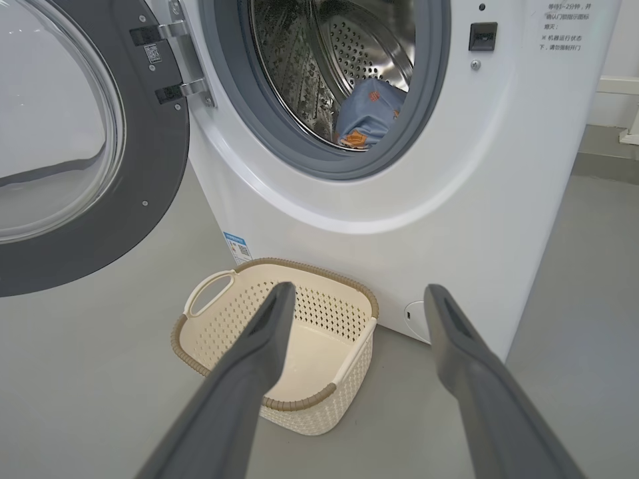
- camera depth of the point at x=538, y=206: 0.285 m
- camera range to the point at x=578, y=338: 0.479 m
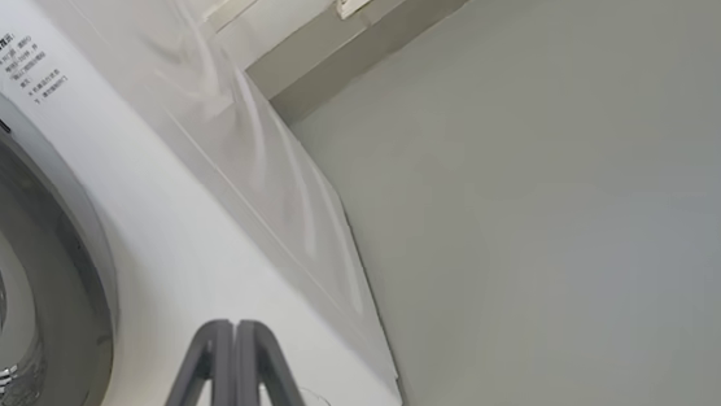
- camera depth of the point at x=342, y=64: 1.114 m
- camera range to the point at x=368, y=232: 0.844 m
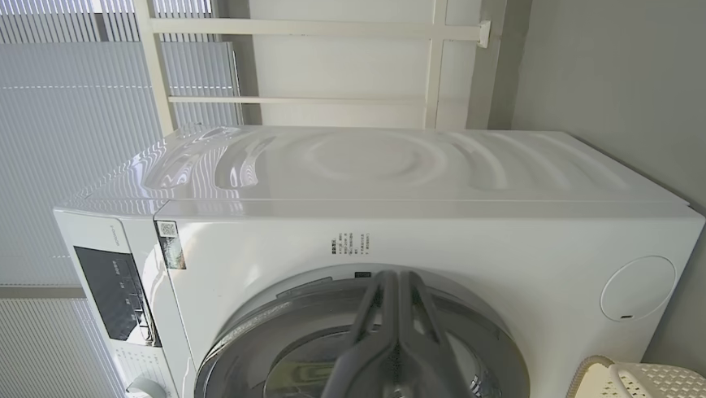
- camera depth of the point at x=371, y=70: 1.114 m
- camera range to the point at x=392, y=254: 0.467 m
